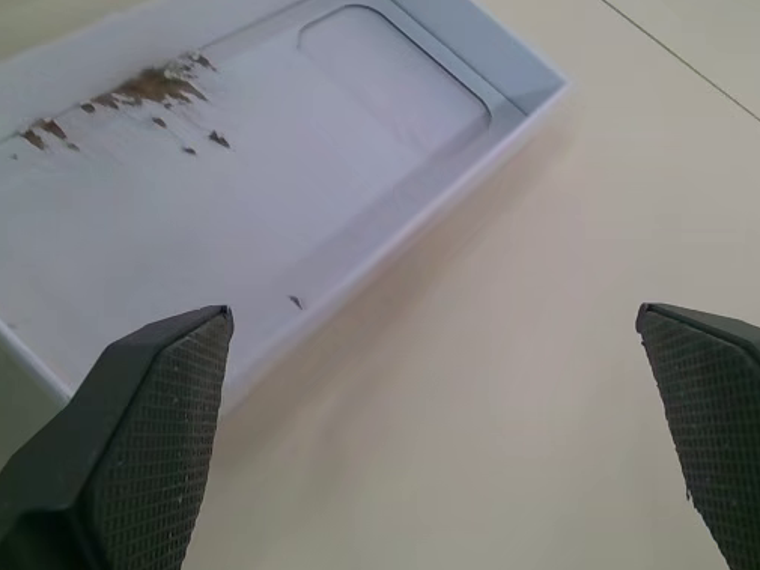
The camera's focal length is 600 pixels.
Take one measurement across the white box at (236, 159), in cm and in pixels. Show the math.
True size ≈ 11.6 cm
Opposite edges: (110, 19), (354, 291)
Size in pixels = √((354 - 110)² + (291 - 19)²) = 365 px
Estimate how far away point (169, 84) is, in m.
0.205
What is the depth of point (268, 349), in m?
0.160
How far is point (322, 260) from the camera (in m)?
0.189
